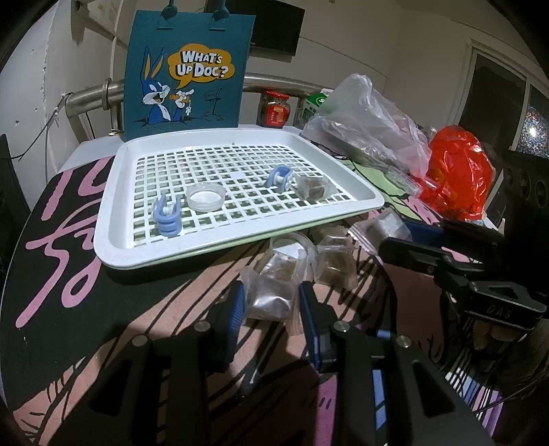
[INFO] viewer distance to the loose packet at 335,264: 17.1 centimeters
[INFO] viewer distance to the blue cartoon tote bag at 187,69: 30.6 centimeters
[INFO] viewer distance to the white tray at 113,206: 14.8 centimeters
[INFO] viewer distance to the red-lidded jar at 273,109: 48.5 centimeters
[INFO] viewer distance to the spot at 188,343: 6.6 centimeters
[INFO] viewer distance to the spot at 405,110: 174.6 centimeters
